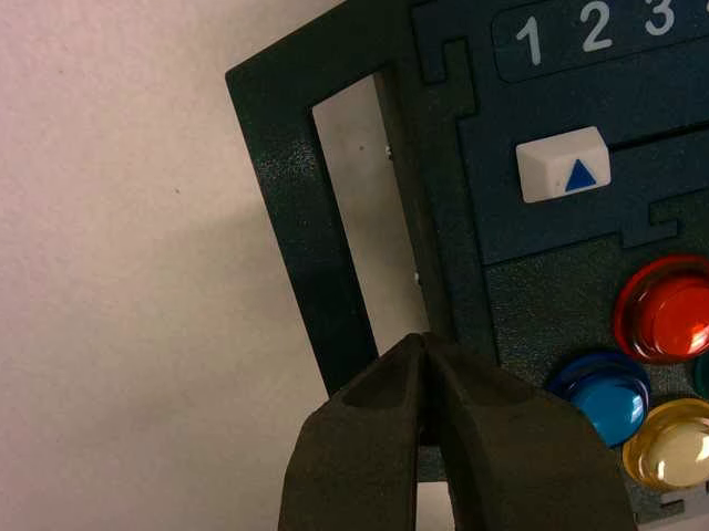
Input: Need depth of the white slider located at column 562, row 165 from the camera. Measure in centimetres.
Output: 10.3 cm
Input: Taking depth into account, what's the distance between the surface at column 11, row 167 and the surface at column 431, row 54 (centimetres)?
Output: 18.0 cm
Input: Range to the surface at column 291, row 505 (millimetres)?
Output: 69 mm
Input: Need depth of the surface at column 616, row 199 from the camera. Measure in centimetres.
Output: 11.4 cm
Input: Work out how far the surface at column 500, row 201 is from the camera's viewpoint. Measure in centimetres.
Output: 11.3 cm
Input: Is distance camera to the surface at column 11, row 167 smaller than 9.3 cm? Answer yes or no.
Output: no
